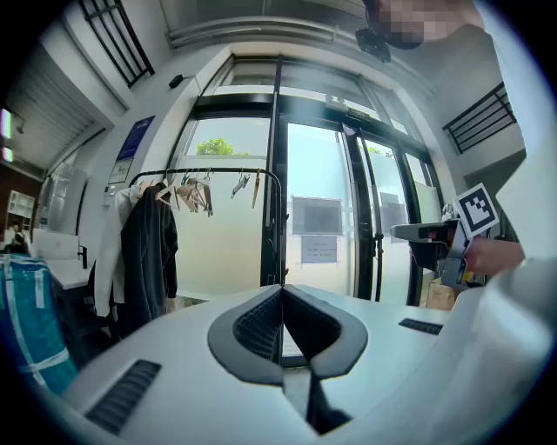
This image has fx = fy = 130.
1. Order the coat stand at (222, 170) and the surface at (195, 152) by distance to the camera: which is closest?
the coat stand at (222, 170)
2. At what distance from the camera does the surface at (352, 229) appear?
103.0 cm
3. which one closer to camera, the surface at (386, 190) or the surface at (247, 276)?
the surface at (247, 276)
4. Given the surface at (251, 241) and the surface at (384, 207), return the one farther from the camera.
the surface at (384, 207)
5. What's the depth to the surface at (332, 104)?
114.5 cm
